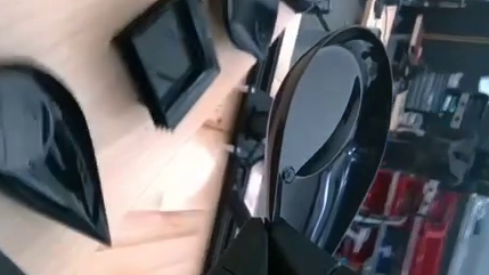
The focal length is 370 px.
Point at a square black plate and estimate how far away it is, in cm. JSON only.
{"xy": [164, 45], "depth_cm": 20.5}
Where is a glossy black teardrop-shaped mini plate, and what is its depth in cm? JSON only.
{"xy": [24, 140], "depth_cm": 14.9}
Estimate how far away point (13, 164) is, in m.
0.147
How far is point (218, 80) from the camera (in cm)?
29.8
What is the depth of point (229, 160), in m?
0.675
